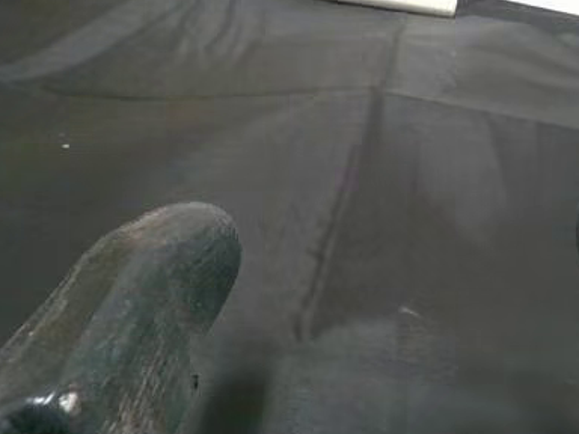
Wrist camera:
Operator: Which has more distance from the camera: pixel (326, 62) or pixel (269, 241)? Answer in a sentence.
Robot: Between pixel (269, 241) and pixel (326, 62), the more distant from the lens is pixel (326, 62).
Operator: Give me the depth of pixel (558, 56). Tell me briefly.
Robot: Judging by eye, pixel (558, 56) is 39.5 cm from the camera.
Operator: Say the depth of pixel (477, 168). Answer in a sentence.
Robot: From where the picture was taken, pixel (477, 168) is about 25.8 cm away.
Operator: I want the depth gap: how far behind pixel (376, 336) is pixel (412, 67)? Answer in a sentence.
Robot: Behind pixel (376, 336), at a greater camera distance, sits pixel (412, 67), by 18.9 cm.
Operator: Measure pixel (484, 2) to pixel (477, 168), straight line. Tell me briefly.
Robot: Pixel (484, 2) and pixel (477, 168) are 30.9 cm apart.
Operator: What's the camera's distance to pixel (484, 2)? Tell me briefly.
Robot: Pixel (484, 2) appears at a camera distance of 50.3 cm.
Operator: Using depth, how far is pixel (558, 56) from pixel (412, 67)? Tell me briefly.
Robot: Straight-line distance, pixel (558, 56) to pixel (412, 67): 11.6 cm.
